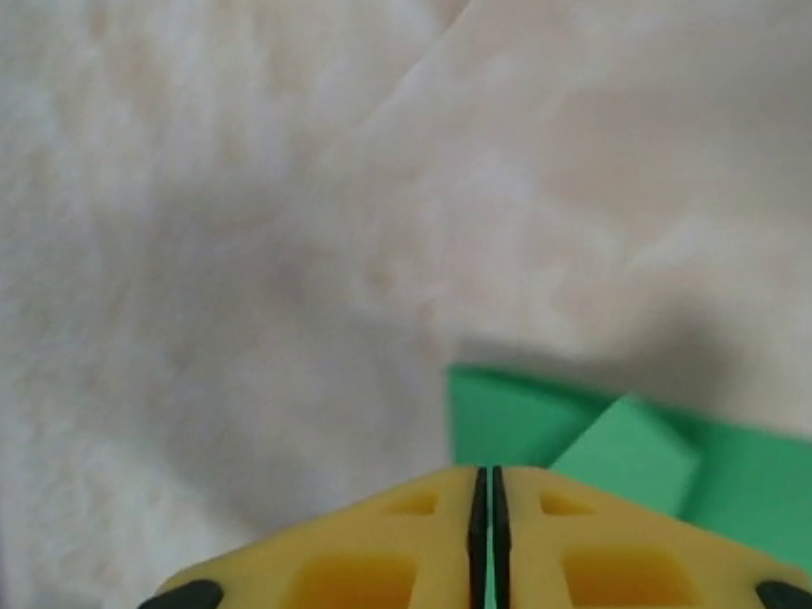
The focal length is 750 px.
The approach-axis offset between the TCP and the green paper at pixel (632, 457) is 4.6 cm.
The green paper at pixel (632, 457) is positioned to the gripper's right.
